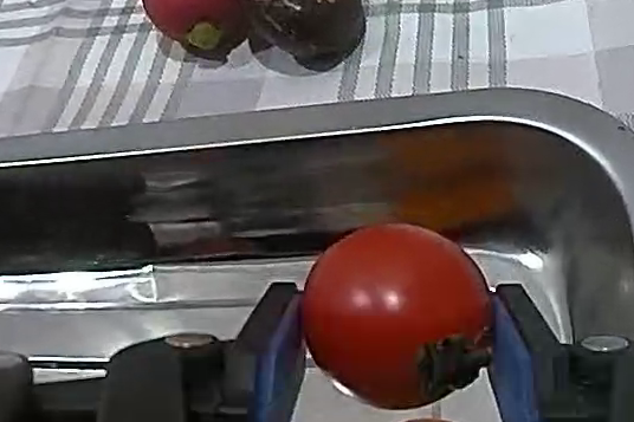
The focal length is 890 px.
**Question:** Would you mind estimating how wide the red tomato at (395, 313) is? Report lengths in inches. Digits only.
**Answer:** 1.0

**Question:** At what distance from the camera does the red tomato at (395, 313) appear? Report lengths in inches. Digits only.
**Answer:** 5.1

